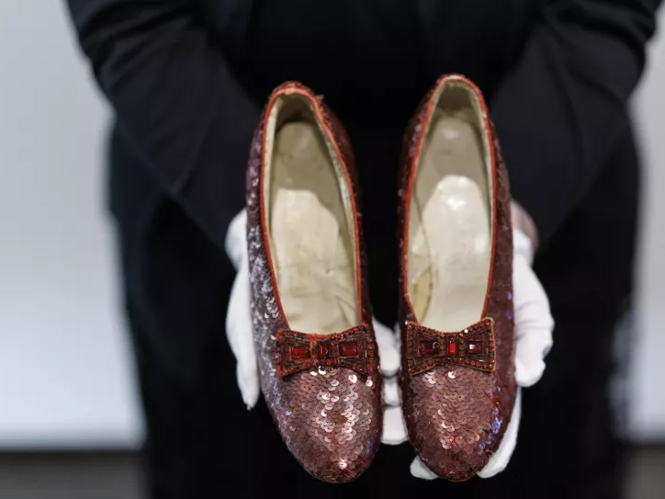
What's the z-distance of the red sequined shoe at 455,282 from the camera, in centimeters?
Around 62cm

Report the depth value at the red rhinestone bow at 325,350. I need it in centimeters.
Around 55cm

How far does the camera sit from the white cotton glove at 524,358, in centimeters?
Around 58cm

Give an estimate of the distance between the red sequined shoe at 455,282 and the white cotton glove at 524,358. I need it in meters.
Around 0.07m

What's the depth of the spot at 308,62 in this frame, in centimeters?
Around 62cm

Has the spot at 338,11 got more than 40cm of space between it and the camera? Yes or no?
Yes

